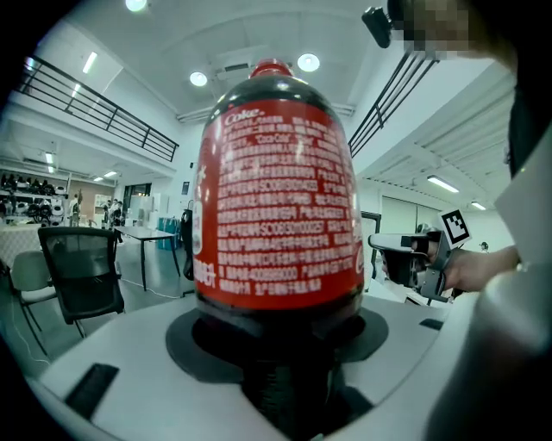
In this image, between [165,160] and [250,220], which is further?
[165,160]

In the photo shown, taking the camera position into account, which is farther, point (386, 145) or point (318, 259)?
point (386, 145)

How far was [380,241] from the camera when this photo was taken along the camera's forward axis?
0.188 metres

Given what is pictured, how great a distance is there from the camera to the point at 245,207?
0.227ft

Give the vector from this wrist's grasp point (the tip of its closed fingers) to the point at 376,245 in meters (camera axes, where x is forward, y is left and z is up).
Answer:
(0.083, -0.164, 0.013)

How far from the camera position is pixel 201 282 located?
0.080 metres

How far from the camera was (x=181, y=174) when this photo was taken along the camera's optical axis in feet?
11.943

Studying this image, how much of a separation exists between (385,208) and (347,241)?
4480mm

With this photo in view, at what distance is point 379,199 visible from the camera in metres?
3.234

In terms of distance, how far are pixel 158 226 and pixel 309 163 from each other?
449.3cm

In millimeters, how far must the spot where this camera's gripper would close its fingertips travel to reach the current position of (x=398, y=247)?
196

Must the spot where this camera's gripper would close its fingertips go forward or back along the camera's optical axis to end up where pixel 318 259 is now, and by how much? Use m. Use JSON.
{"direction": "back", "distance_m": 0.042}

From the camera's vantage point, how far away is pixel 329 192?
0.077 m

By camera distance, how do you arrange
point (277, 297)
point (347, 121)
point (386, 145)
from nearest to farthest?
point (277, 297), point (386, 145), point (347, 121)

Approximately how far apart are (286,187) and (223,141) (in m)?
0.057

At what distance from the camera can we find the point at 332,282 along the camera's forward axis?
70 mm

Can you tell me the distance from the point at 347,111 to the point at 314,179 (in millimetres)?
4669

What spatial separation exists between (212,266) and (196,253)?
0.022 metres

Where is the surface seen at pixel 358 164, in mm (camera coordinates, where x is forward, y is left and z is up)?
(2591, -1872, 1324)

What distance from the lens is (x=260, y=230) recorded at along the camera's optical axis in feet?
0.219

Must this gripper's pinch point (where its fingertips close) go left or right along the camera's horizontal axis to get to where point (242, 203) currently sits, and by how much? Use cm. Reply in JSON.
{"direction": "left", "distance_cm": 2.7}

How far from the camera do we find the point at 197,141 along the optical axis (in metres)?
3.618

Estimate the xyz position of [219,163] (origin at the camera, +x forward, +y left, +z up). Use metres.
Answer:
(0.078, 0.038, 0.039)

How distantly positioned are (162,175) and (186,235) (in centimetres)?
394.4

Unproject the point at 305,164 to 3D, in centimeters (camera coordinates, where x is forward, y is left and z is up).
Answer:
(7.3, -1.7, 3.4)

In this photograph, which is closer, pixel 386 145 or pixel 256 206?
pixel 256 206

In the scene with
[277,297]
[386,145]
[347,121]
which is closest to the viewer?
[277,297]
